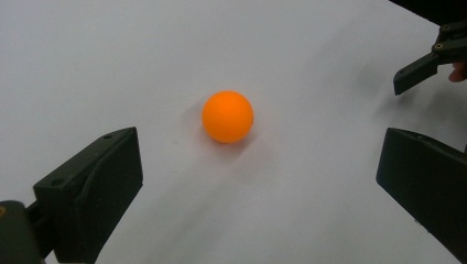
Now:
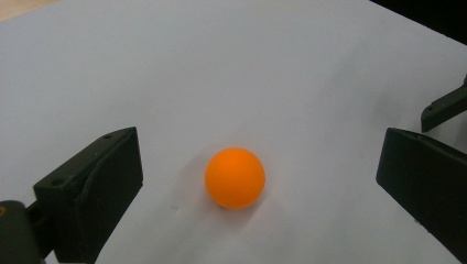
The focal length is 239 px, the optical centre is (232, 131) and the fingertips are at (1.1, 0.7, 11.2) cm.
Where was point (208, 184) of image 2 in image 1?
[204, 120]
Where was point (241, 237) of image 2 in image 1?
[232, 168]
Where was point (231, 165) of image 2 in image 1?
[224, 103]
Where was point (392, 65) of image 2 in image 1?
[377, 42]
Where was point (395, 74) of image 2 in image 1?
[379, 50]
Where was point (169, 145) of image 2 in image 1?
[170, 95]
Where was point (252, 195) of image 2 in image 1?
[242, 130]
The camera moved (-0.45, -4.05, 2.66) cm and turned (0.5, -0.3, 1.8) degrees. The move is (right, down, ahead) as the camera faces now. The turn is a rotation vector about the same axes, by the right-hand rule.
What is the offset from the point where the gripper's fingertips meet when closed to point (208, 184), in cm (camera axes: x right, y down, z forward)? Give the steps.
Match in image 1: (204, 120)
Lens distortion: small
With the camera's turn undone = (204, 120) rotated by (-0.5, 0.3, -1.8) degrees = (205, 123)
Disparity in y = 123 - 184 = -61 px
Pixels from centre = 123 - 131 = -8 px
Depth = (focal length * move down - pixels from centre * move ahead) / disparity = (239 * (-4.05) - (-8) * 2.66) / (-61) = (-967.95 - (-21.28)) / (-61) = -946.67 / (-61) = 15.5 cm
Right of the camera = (x - centre x) * depth / focal length = (208 - 232) * 15.5 / 239 = -1.6 cm
Down from the camera = (y - centre y) * depth / focal length = (184 - 131) * 15.5 / 239 = 3.4 cm
Offset = (right, down, depth) - fingertips = (-1.6, 3.4, 15.5) - (1.1, 0.7, 11.2) = (-2.7, 2.7, 4.3) cm
Between the fingers? no
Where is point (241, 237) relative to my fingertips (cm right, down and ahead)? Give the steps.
Match in image 1: (232, 168)
Lens distortion: small
With the camera's turn undone = (232, 168) rotated by (-0.5, 0.3, -1.8) degrees = (234, 170)
Disparity in y = 170 - 237 = -67 px
Pixels from centre = 170 - 131 = 39 px
Depth = (focal length * move down - pixels from centre * move ahead) / disparity = (239 * (-4.05) - 39 * 2.66) / (-67) = (-967.95 - 103.74) / (-67) = -1071.69 / (-67) = 16.0 cm
Right of the camera = (x - centre x) * depth / focal length = (241 - 232) * 16.0 / 239 = 0.6 cm
Down from the camera = (y - centre y) * depth / focal length = (237 - 131) * 16.0 / 239 = 7.1 cm
Offset = (right, down, depth) - fingertips = (0.6, 7.1, 16.0) - (1.1, 0.7, 11.2) = (-0.5, 6.4, 4.8) cm
Between the fingers? no
